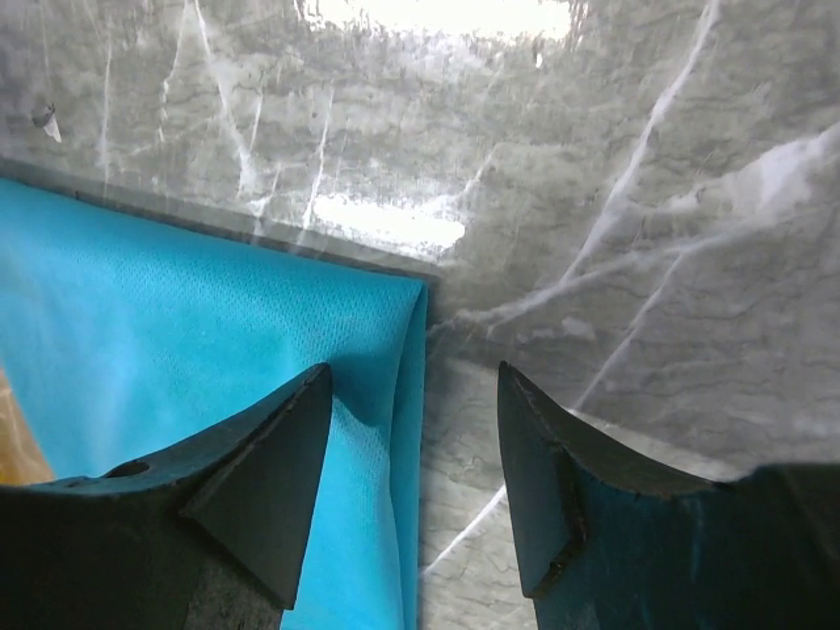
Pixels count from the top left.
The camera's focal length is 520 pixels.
Is the teal cloth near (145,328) left or right of the gripper, and by how much? No need to be exact. Spell it out. Answer: left: nine centimetres
